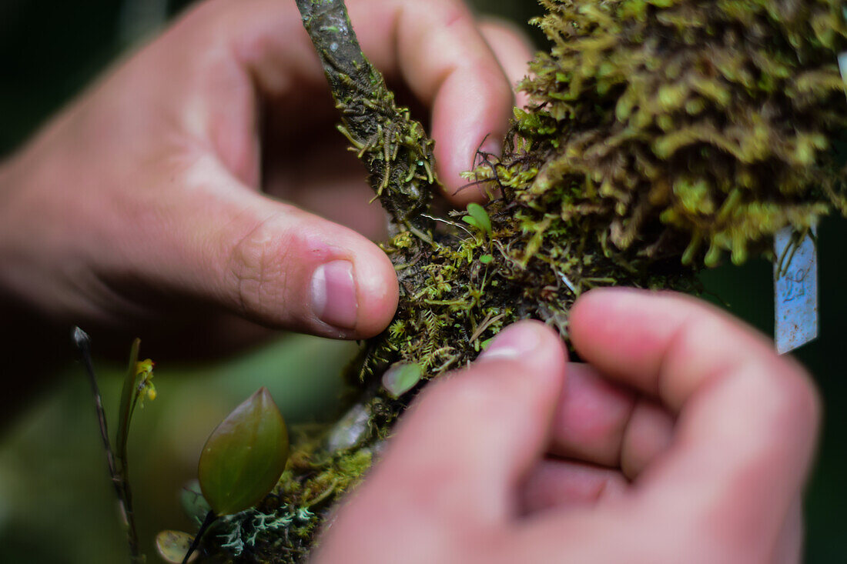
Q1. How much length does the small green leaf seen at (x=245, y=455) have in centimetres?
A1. 2.8

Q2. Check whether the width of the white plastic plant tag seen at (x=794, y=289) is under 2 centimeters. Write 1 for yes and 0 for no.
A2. 1

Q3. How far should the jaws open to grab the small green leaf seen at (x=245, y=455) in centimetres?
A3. 1.7

